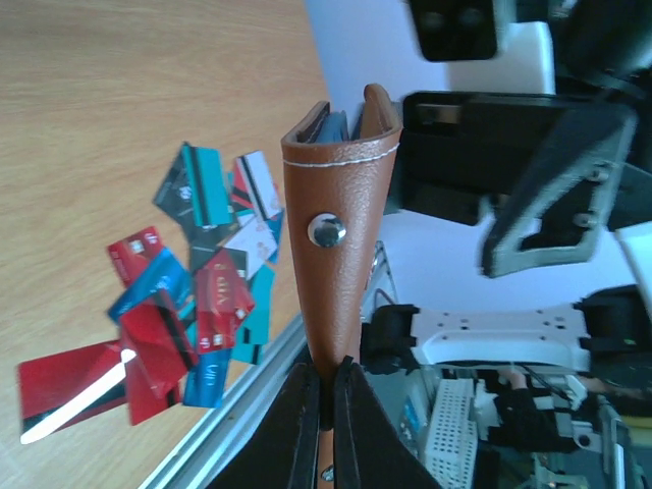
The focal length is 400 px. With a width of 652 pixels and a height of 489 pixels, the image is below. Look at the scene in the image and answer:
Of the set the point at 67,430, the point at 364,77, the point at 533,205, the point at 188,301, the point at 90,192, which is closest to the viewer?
the point at 533,205

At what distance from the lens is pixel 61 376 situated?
28.8 centimetres

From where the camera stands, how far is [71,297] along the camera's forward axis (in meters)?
0.301

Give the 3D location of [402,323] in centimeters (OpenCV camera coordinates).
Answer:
(10.7, 11.0, 53.3)

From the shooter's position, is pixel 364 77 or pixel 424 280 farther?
pixel 424 280

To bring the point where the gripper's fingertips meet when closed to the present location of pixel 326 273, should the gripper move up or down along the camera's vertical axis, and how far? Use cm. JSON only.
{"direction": "up", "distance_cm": 2.8}

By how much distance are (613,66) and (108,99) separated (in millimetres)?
368

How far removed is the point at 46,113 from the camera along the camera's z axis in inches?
11.80

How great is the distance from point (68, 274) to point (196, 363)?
150 mm

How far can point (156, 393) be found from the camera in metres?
0.353

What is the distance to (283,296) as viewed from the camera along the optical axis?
0.539 m

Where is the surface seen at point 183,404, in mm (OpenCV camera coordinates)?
(-133, 156, 378)

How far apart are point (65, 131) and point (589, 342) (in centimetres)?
53.5

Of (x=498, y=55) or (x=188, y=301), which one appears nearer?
(x=498, y=55)

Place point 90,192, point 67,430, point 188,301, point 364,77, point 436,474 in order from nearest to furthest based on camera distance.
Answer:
point 67,430 → point 90,192 → point 188,301 → point 364,77 → point 436,474

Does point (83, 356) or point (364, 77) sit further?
point (364, 77)

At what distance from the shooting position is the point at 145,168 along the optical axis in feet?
1.216

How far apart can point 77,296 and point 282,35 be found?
491 millimetres

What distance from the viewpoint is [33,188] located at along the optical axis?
0.286 metres

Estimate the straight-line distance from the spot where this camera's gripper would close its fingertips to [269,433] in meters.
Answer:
0.035

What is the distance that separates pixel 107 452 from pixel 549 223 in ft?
1.142

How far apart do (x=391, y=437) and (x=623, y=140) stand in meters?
0.154

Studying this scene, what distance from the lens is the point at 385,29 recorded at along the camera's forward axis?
684 mm

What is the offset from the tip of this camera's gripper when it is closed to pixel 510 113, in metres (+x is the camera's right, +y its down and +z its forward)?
(0.084, -0.092, 0.084)

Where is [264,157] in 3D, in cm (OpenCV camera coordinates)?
(-7.8, -11.3, 53.5)

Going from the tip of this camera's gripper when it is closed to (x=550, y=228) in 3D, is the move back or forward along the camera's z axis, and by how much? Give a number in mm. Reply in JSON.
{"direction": "forward", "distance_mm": 79}

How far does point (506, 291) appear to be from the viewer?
80.6 centimetres
